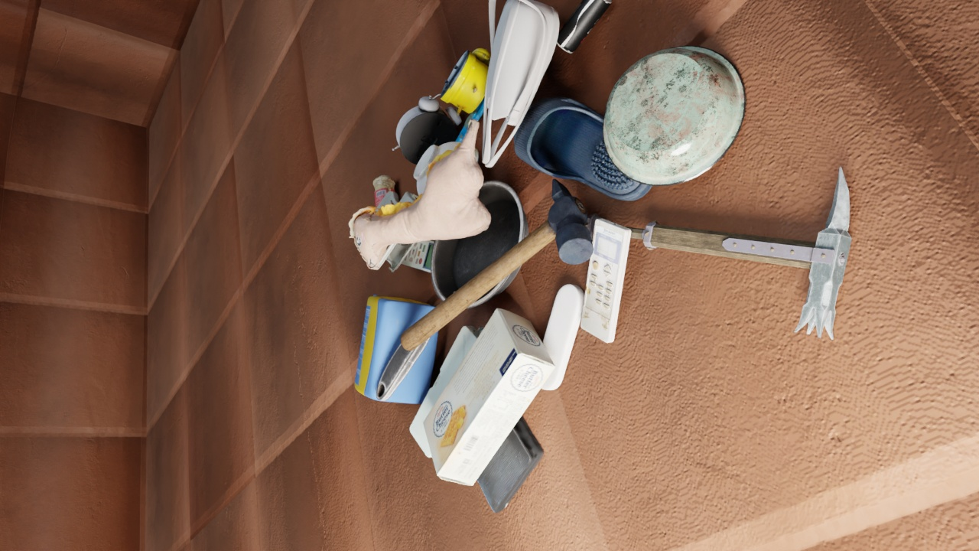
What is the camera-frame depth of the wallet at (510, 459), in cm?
91.8
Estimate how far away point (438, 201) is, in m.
0.982
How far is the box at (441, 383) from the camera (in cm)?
100.4
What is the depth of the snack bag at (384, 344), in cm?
113.7
